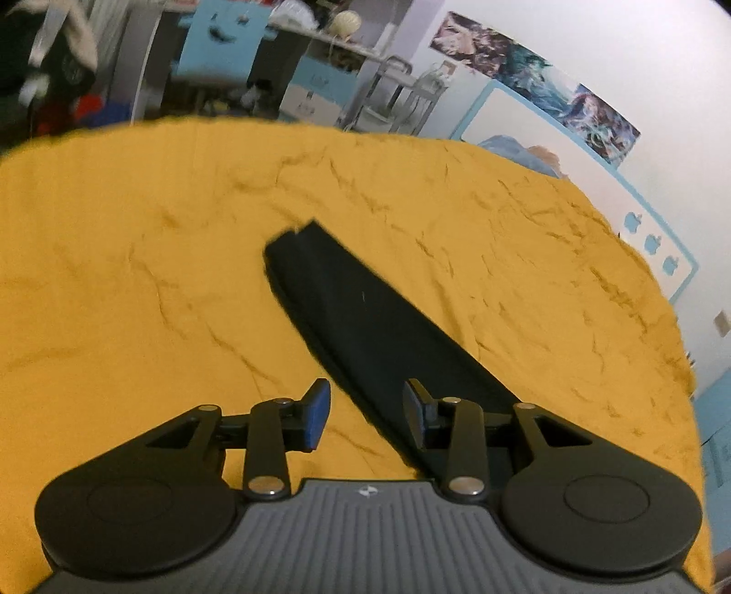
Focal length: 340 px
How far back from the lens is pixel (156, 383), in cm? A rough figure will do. 19 cm or so.
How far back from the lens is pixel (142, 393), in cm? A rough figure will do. 18 cm or so.
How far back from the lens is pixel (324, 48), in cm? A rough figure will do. 139 cm or so.
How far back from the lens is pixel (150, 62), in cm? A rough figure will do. 111 cm or so.
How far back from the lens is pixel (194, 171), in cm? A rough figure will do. 34 cm or so.
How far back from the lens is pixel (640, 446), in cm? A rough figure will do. 46 cm or so.
